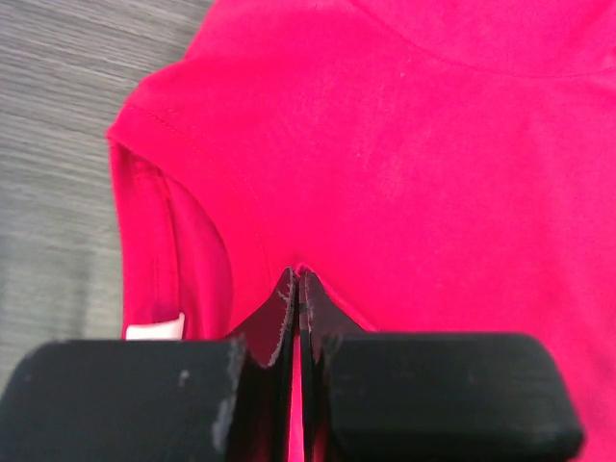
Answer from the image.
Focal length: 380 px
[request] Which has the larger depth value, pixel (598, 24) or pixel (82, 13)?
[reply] pixel (598, 24)
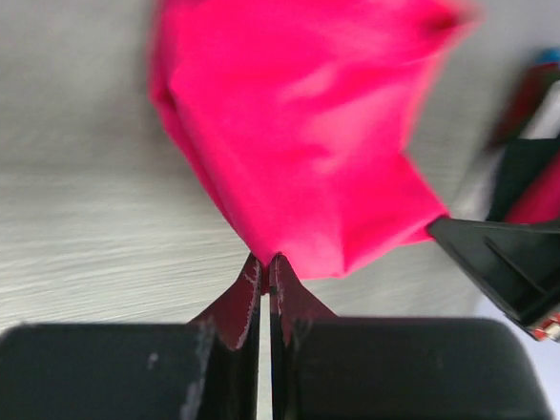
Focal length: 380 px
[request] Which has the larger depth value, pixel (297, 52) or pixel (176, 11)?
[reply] pixel (297, 52)
